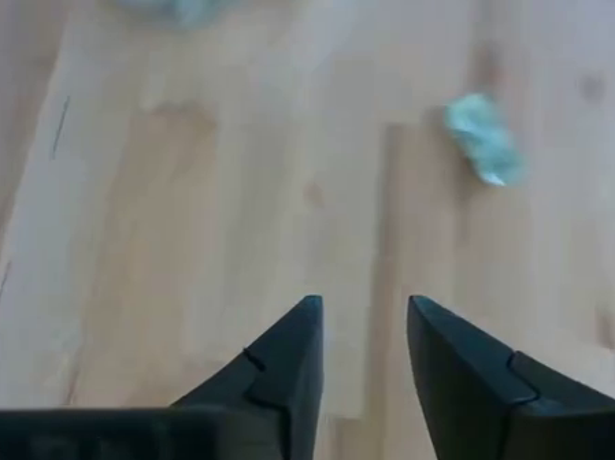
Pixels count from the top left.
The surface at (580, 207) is 0.0 inches above the work surface.
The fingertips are 4.3 inches off the work surface.
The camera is 8.6 inches above the work surface.
